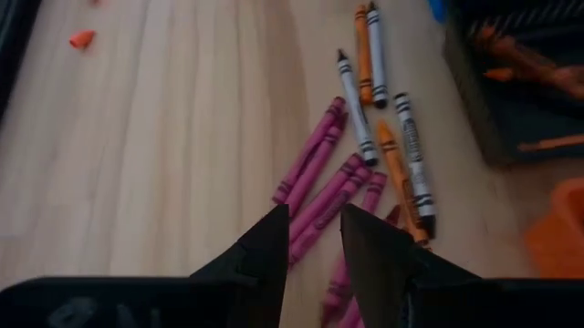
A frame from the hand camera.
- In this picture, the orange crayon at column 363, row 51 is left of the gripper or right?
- right
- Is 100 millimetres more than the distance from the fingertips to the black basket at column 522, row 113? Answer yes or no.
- no
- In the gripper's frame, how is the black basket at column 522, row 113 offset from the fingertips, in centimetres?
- right by 12.7 centimetres / up by 2.6 centimetres / forward by 8.0 centimetres
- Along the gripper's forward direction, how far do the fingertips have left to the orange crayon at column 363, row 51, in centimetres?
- about 12.5 centimetres
